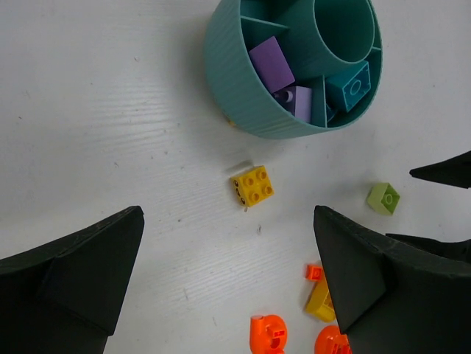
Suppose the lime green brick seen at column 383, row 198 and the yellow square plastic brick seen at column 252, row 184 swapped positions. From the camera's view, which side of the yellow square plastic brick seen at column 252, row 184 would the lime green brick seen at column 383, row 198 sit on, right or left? Left
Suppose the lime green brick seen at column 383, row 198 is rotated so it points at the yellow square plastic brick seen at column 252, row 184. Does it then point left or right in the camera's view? Left
